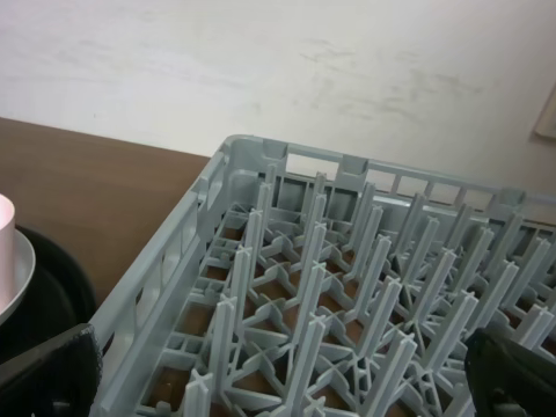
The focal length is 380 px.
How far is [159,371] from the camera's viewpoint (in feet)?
0.86

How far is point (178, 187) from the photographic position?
1.705 ft

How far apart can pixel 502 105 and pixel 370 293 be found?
0.40m

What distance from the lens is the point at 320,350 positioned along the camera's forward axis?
0.29 metres

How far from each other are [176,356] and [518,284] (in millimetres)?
358

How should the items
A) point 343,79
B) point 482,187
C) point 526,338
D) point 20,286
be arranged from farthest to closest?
1. point 343,79
2. point 482,187
3. point 526,338
4. point 20,286

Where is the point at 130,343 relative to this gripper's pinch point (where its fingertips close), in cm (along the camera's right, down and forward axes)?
(-8.2, 4.1, 11.4)

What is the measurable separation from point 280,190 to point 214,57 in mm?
240

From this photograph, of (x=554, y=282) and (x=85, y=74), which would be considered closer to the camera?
(x=554, y=282)

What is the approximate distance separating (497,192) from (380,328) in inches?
10.66

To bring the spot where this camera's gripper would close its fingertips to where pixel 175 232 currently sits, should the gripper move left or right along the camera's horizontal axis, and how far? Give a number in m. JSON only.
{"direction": "left", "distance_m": 0.071}

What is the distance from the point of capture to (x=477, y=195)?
47.3cm

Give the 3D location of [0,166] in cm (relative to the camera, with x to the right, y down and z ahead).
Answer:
(-36.7, -5.6, 49.3)

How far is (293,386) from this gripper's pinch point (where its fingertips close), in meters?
0.16

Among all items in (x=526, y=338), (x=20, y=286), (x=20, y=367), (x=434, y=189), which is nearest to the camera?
(x=20, y=367)

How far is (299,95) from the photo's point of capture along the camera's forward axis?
57.0cm

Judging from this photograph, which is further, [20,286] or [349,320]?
[349,320]

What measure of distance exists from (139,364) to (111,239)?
0.20m

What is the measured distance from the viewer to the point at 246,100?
0.58 m

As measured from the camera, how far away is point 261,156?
45.0 cm

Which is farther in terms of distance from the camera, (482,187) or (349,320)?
(482,187)

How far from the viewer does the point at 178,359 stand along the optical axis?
266 mm

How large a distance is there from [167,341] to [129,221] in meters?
0.20

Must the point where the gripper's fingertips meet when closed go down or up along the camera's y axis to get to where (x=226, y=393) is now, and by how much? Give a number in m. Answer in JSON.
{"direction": "down", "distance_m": 0.086}

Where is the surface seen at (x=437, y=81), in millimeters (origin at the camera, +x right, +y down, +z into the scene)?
(231, -184, 541)

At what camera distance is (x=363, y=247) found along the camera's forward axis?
389 millimetres

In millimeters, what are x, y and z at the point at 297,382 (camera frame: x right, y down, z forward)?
(12, 110, 237)
